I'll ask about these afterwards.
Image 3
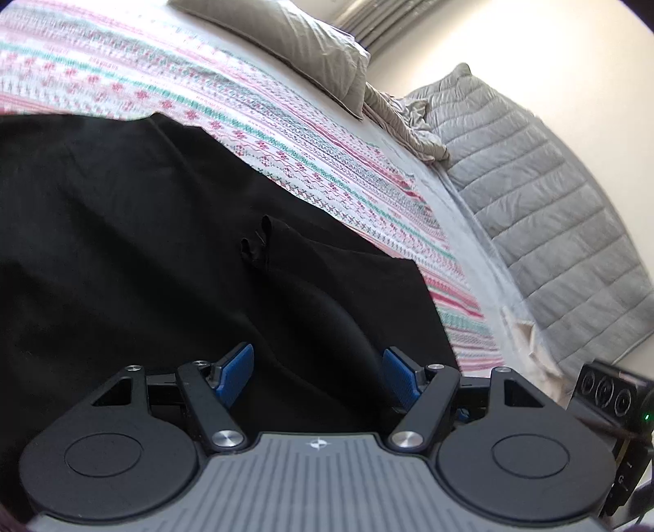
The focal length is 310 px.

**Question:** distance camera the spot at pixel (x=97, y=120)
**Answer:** Its depth is about 0.143 m.

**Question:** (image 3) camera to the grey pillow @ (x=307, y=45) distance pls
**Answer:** Estimated at 0.635 m.

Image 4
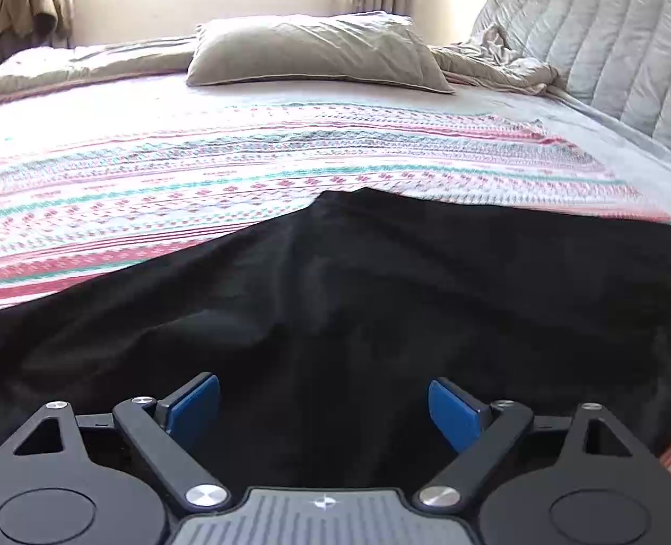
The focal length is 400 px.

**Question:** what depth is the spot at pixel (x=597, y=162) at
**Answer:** The camera is 0.680 m from the spot at pixel (x=597, y=162).

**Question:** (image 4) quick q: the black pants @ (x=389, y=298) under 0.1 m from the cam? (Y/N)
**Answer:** N.

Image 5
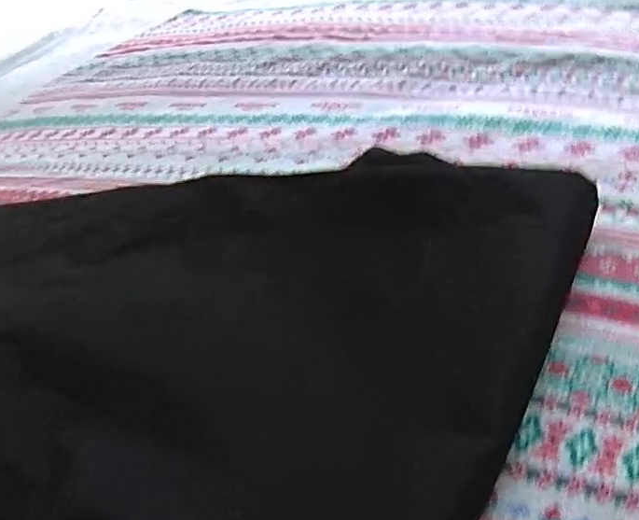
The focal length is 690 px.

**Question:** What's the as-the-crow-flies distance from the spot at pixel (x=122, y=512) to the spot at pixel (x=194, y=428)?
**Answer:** That's roughly 0.035 m.

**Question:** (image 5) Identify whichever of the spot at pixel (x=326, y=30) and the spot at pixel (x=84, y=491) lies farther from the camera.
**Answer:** the spot at pixel (x=326, y=30)

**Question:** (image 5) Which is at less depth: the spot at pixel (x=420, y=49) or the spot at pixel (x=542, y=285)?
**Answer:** The nearer one is the spot at pixel (x=542, y=285).

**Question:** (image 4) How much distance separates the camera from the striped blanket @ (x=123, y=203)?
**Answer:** Close to 0.336 m.

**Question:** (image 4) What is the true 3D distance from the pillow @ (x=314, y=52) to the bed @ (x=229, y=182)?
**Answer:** Roughly 0.607 m.

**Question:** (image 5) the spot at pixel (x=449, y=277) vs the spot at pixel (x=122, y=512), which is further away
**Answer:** The more distant is the spot at pixel (x=449, y=277).

